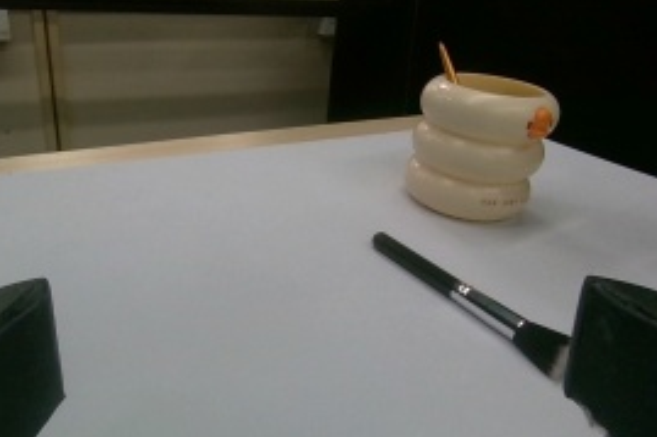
Centring the cup horizontally in the frame: does it need to travel right or left?

left

Hey, the place where the black brush at 462,299 is: how would the cup at 482,145 have to move to get there, in the camera's left/right, up/down and forward/back? (Unit: metres) A rough figure will do.

left: 0.04 metres, down: 0.11 metres, back: 0.08 metres

Looking at this image, is the cup too wide for a gripper whose fingers open to 0.2 metres?

no

